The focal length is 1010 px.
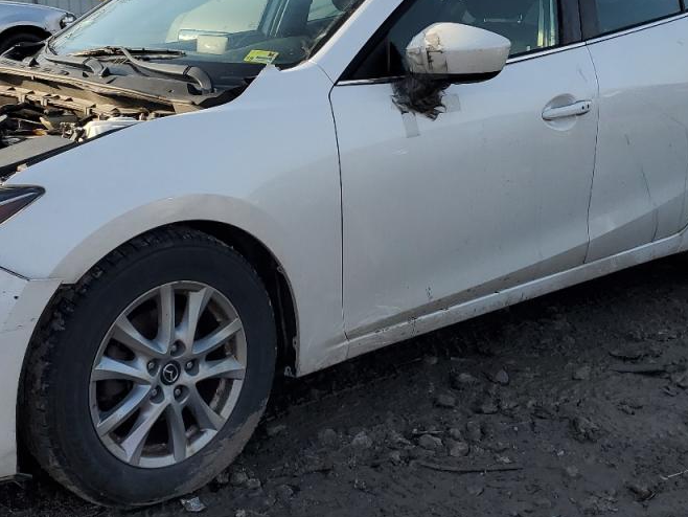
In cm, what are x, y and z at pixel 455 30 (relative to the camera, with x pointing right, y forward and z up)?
(34, 310, 70)

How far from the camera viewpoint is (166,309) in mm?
2714

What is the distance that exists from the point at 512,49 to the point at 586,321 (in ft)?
4.33

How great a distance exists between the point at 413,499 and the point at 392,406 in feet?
1.88

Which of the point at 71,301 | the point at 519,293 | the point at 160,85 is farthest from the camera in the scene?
the point at 519,293

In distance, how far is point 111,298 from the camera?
2.56m

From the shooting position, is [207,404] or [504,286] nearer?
[207,404]

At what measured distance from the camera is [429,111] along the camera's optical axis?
10.5 ft

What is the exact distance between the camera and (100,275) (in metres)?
2.54

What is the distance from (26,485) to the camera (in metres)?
2.94

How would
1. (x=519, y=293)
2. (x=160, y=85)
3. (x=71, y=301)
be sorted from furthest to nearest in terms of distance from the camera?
(x=519, y=293) → (x=160, y=85) → (x=71, y=301)

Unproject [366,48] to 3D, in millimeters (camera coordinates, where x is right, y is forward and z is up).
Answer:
(71, 3163, 664)

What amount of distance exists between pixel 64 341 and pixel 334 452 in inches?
40.9

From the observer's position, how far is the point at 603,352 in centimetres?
406

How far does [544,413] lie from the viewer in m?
3.53

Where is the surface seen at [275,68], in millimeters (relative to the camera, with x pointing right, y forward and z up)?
(-210, 3054, 584)

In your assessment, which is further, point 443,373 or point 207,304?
point 443,373

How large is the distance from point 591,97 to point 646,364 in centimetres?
103

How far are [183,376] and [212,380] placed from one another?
0.16m

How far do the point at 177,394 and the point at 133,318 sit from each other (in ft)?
0.84

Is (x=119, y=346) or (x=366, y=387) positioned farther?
(x=366, y=387)

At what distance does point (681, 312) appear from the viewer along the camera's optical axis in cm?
447

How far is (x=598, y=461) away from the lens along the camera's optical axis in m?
3.24
